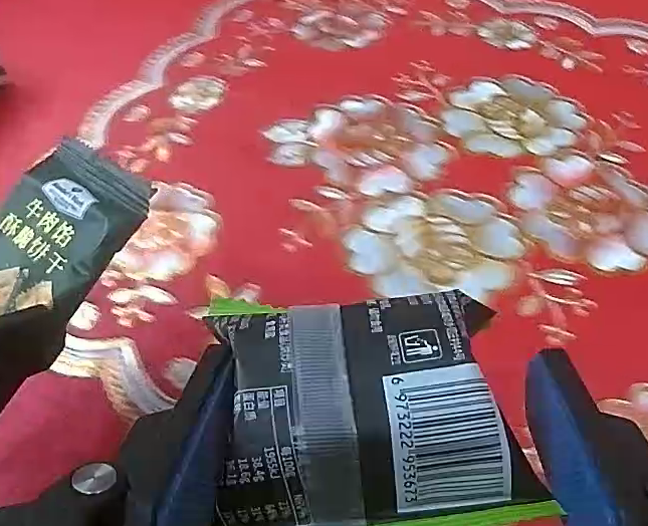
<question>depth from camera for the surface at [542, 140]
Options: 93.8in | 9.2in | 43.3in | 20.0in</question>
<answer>9.2in</answer>
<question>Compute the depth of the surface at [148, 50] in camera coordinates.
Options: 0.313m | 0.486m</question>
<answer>0.313m</answer>
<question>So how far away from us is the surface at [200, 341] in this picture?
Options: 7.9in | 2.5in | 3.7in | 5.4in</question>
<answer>7.9in</answer>
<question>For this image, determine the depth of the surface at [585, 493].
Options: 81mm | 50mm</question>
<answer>81mm</answer>
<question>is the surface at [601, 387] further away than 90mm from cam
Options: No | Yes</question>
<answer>Yes</answer>
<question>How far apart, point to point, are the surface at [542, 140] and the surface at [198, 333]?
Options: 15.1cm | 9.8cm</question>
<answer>15.1cm</answer>
